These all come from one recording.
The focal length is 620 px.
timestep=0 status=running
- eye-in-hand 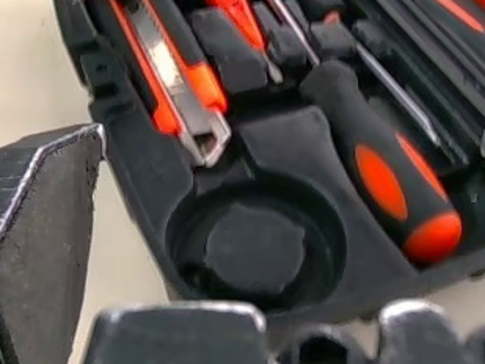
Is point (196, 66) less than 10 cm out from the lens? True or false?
false
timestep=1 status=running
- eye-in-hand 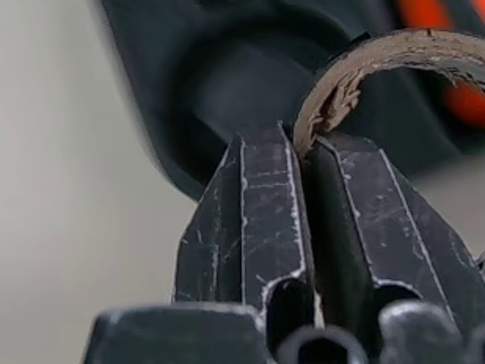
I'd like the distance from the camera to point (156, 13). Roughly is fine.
18 cm
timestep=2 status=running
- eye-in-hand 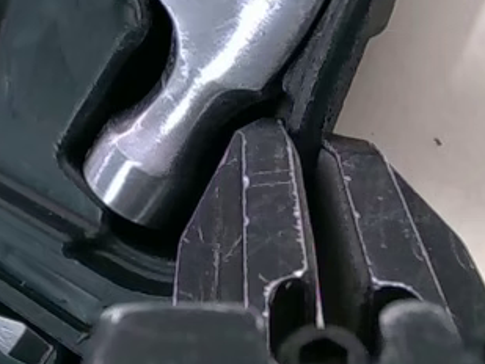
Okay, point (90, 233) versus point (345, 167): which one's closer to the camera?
point (345, 167)
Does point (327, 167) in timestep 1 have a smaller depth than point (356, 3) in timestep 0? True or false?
true
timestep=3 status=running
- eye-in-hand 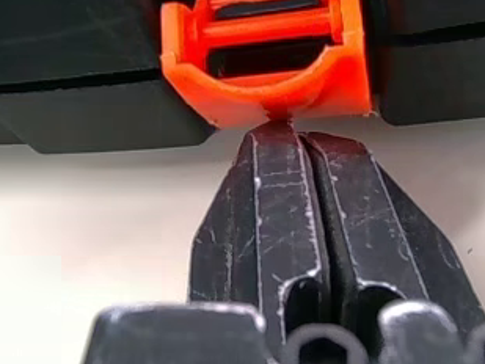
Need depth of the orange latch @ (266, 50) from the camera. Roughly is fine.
8 cm
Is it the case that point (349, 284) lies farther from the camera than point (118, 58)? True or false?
false
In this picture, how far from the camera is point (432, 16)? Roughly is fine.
8 cm
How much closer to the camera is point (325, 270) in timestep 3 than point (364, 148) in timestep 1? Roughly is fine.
2 cm
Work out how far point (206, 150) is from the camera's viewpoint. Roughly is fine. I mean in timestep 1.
17 cm
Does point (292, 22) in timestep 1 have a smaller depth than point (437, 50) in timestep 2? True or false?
false
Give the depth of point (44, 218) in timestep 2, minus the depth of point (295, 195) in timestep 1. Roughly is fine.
4 cm
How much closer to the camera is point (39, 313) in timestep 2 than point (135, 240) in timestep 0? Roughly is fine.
11 cm
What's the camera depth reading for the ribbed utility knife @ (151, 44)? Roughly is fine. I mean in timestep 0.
26 cm
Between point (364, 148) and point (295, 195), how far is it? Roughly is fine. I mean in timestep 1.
2 cm
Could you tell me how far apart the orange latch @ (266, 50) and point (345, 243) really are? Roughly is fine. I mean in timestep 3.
3 cm
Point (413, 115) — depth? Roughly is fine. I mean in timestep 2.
12 cm
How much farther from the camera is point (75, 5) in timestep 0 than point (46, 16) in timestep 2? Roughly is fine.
14 cm
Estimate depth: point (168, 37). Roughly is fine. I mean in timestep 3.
8 cm
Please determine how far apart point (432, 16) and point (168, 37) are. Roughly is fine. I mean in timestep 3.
4 cm
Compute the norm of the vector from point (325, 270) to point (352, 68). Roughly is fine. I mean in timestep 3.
3 cm
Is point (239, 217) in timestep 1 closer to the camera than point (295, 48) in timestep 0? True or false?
true
